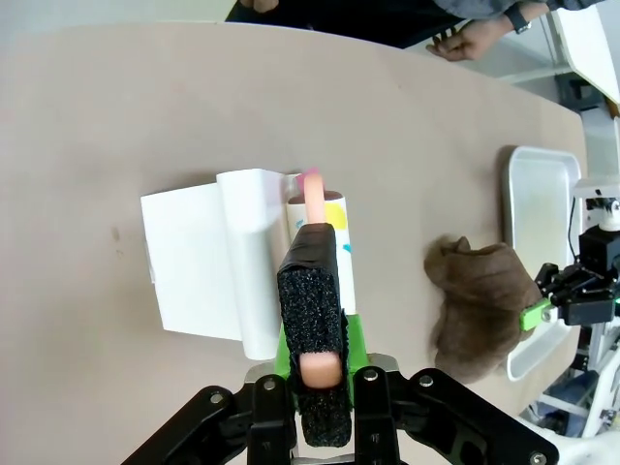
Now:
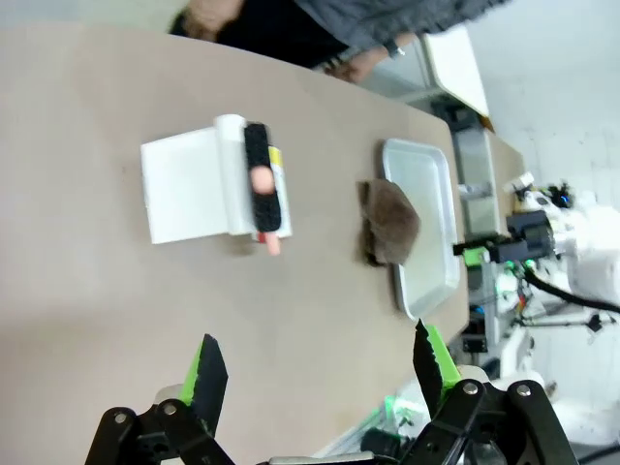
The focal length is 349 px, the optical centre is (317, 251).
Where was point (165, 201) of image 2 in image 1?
[172, 280]
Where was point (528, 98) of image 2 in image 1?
out of view
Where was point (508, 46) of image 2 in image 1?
out of view
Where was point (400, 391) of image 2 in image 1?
hidden
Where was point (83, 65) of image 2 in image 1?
[56, 94]
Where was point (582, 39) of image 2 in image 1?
out of view
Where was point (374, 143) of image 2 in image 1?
[497, 152]
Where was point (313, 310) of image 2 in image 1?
hidden
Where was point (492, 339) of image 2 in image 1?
[594, 358]
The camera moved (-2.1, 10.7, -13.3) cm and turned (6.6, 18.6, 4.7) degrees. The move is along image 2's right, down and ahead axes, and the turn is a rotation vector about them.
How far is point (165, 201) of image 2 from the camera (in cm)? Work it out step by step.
Match in image 1: (172, 280)
Lens distortion: too large to triangulate
Estimated depth: about 32.0 cm
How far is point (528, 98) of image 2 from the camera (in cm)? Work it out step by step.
Match in image 1: out of view, so can't triangulate
Estimated depth: about 297.7 cm
